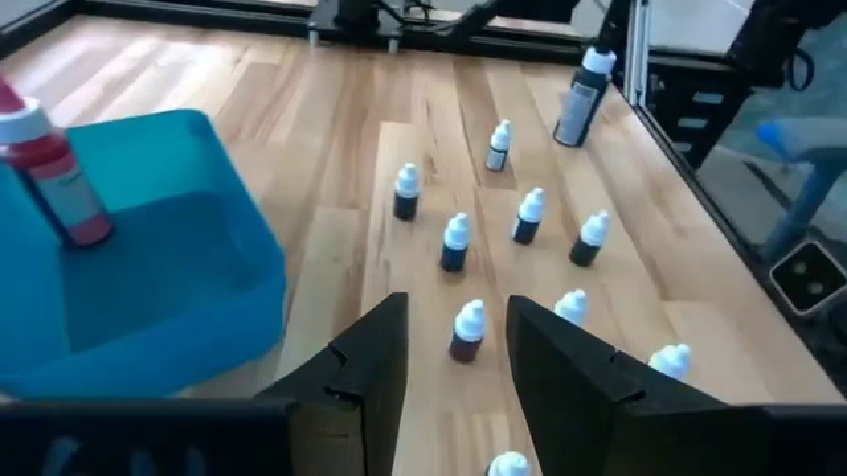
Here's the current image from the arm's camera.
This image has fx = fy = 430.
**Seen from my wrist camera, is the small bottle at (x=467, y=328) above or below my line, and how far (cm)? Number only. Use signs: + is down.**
+7.8

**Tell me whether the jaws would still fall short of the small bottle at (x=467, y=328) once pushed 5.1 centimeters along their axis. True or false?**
true

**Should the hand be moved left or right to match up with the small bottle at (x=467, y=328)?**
right

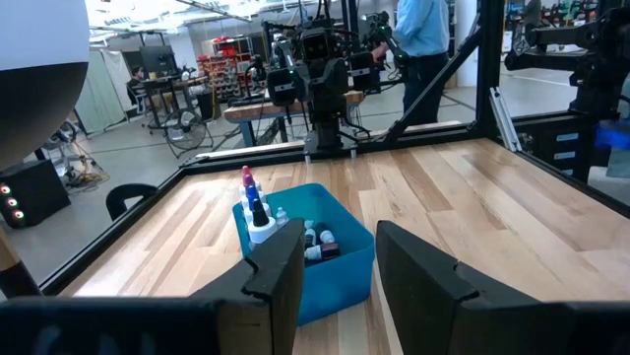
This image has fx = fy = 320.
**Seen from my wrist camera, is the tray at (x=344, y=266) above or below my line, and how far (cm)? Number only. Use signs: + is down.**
+12.4

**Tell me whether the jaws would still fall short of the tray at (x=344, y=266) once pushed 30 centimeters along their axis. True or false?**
false

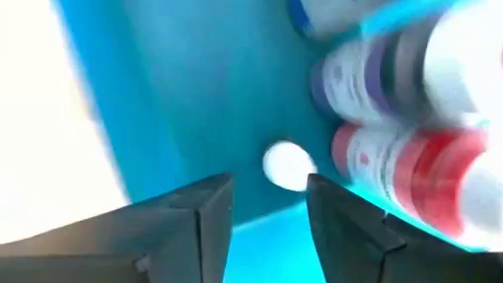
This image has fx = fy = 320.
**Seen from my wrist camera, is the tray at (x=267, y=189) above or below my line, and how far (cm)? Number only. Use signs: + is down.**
+2.4

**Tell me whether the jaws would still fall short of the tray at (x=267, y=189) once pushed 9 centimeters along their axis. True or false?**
false

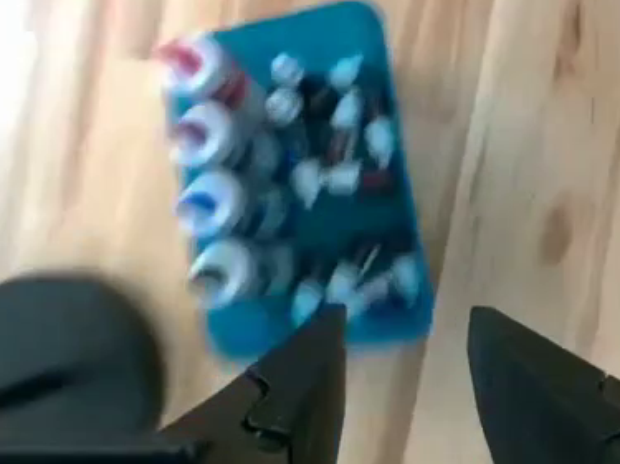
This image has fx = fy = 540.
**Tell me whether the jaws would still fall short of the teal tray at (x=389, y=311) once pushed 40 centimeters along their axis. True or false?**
false

